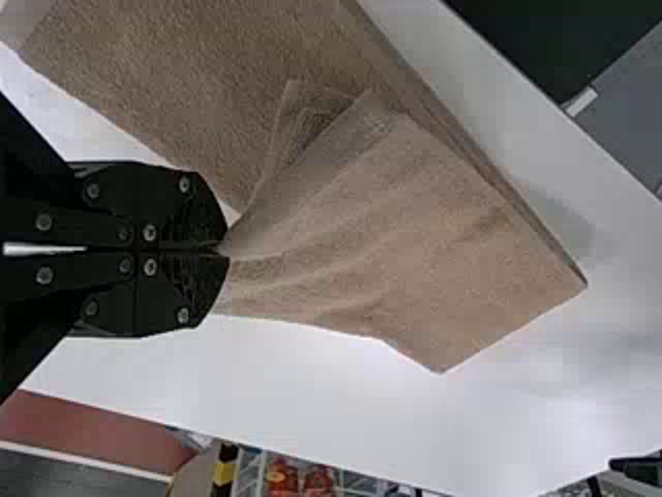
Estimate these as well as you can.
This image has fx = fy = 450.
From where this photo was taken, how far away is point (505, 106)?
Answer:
Around 29.3 cm
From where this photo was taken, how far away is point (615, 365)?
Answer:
Around 49.8 cm
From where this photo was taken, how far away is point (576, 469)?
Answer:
Around 71.3 cm
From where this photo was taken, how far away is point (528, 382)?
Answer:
Around 53.0 cm
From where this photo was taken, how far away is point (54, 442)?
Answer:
Around 268.4 cm
